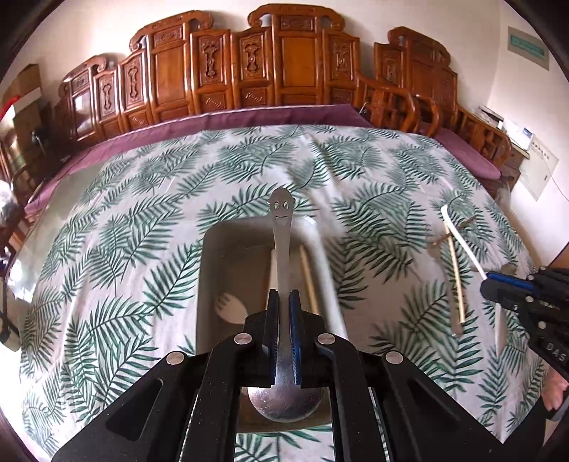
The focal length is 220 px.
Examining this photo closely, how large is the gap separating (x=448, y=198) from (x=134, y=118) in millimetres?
1497

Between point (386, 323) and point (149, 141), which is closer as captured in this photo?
point (386, 323)

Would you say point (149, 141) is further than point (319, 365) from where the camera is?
Yes

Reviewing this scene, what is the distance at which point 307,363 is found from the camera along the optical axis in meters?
0.071

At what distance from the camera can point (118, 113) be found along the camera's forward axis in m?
0.862

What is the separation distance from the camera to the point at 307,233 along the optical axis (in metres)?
0.248

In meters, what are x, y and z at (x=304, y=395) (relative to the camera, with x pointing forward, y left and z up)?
(0.097, -0.011, -0.083)

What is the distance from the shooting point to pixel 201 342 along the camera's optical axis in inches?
6.38

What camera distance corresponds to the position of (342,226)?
0.304 metres

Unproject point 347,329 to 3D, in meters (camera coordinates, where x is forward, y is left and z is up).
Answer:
(0.213, -0.068, -0.093)

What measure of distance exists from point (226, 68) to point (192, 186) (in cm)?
95.1

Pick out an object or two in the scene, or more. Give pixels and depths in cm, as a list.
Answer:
- grey utensil box (209, 256): 22.4 cm
- metal spoon (283, 249): 13.1 cm

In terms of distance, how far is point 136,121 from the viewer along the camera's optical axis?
36.60 inches

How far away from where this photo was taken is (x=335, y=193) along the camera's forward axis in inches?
13.85

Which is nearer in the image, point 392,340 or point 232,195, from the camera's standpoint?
point 392,340

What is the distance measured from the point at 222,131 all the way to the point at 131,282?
0.449 m

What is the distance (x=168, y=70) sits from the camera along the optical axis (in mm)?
791

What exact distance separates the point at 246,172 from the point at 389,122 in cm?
76.3
